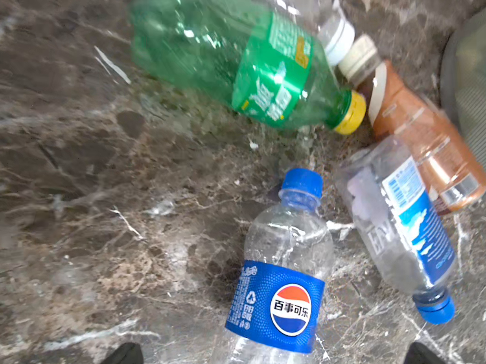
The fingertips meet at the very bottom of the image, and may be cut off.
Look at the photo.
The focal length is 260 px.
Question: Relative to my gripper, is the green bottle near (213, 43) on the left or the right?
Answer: Left

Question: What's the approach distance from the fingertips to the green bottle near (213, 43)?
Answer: 0.109 meters

